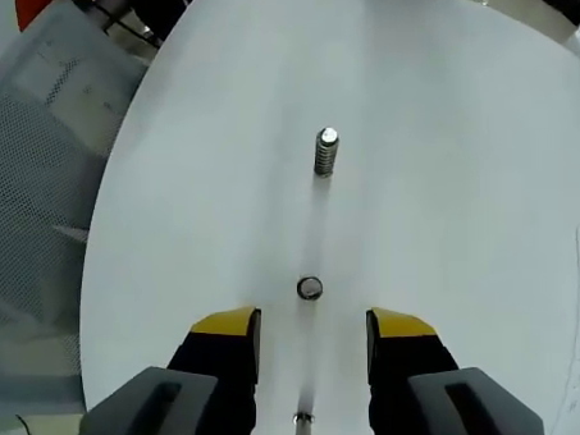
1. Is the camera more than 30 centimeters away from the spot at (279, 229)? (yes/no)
no
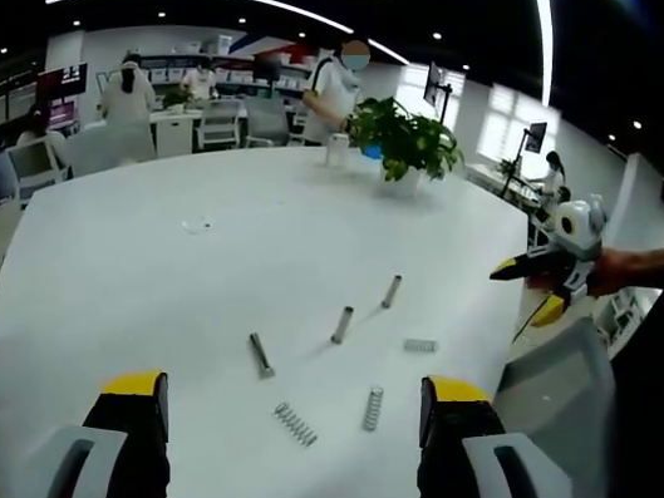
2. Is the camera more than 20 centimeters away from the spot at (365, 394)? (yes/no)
yes
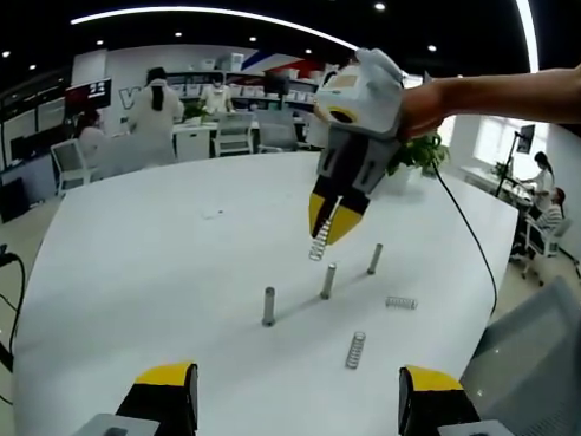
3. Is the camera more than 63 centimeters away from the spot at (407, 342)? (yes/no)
no
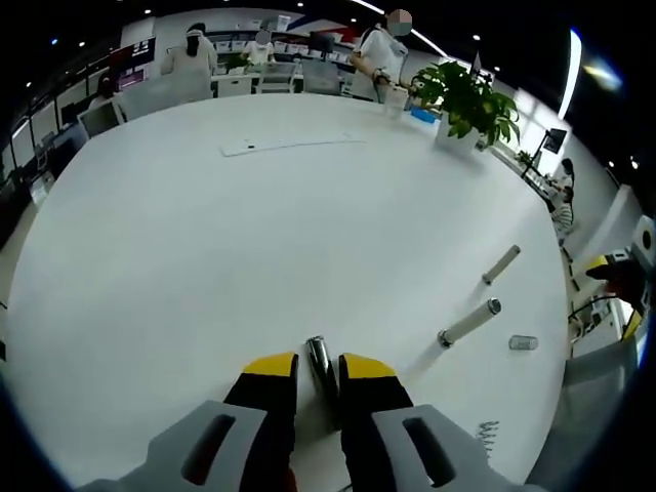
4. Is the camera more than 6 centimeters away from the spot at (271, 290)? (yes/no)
yes
